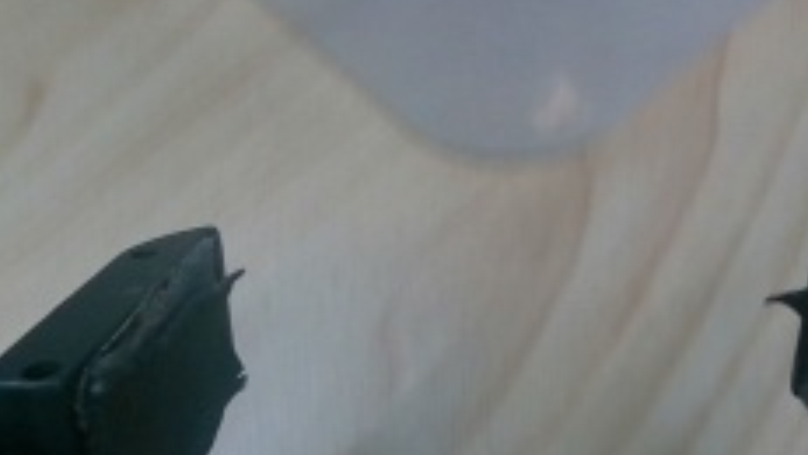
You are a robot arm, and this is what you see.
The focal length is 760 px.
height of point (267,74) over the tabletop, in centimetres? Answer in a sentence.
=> Relative to the tabletop, the height of point (267,74) is 0 centimetres.
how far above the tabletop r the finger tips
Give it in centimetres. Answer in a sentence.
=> The tool tip's height over the tabletop is 3 centimetres.
